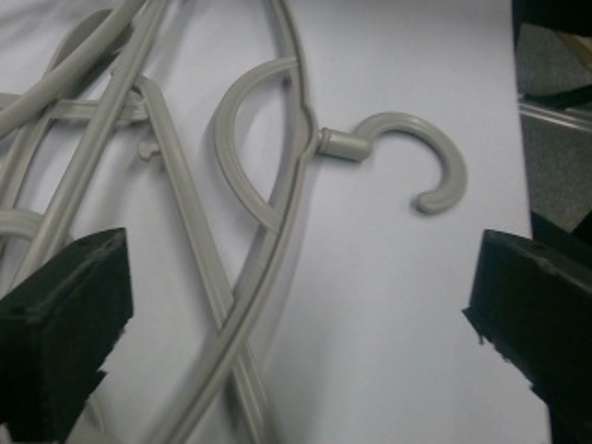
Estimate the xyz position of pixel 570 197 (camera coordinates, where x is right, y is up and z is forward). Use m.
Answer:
(0.737, 0.067, 1.132)

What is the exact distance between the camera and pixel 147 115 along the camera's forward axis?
0.212 metres

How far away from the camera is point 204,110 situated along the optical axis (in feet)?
0.743

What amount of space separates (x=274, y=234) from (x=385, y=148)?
3.39 inches

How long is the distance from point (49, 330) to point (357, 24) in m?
0.288

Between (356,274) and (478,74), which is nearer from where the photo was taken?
(356,274)

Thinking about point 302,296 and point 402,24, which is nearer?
point 302,296

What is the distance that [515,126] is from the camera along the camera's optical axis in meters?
0.254

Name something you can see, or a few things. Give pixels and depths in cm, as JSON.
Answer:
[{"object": "hook", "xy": [454, 161], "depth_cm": 23.1}]

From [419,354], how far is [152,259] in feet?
0.401

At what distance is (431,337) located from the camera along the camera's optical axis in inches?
6.99

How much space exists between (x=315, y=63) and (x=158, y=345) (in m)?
0.195

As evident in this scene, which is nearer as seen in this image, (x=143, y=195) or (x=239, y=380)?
(x=239, y=380)

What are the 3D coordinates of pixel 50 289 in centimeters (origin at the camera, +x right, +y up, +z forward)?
(-4.2, -1.2, 6.5)

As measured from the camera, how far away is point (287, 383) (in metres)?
0.158

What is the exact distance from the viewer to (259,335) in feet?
0.546

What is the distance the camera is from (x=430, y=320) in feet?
0.595

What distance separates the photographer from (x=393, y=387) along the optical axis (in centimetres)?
16.4
